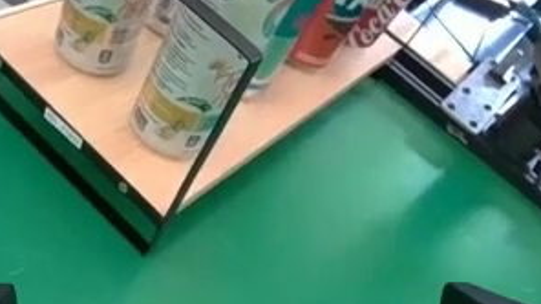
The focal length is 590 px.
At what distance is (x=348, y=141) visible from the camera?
61.5 centimetres

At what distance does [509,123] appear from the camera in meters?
0.679

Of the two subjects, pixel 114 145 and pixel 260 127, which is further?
pixel 260 127

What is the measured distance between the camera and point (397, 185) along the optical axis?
0.600 m

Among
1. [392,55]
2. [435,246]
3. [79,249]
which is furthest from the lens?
[392,55]

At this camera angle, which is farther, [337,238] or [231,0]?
[337,238]

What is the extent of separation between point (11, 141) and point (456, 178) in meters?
0.455

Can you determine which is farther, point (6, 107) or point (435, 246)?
point (435, 246)

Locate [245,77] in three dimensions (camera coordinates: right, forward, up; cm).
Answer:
(-1.3, 29.3, 3.5)

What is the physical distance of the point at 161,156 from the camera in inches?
16.04

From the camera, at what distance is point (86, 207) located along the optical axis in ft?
1.345

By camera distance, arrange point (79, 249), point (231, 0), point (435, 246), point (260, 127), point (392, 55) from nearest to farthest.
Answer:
point (231, 0) → point (79, 249) → point (260, 127) → point (435, 246) → point (392, 55)

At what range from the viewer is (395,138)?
2.153ft

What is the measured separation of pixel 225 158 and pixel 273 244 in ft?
0.268

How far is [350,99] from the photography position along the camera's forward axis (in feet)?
2.192

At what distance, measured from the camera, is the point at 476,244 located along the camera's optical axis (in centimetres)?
59.3

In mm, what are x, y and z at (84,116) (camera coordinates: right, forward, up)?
(-130, 402, 25)

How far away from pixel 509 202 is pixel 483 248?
0.333 ft

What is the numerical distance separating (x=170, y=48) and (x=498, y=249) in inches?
15.72

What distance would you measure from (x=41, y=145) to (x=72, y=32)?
8.6cm

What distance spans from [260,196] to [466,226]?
227 millimetres

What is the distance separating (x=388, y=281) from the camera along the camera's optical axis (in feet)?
1.649

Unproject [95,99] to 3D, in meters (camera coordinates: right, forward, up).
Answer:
(-0.126, 0.416, 0.037)
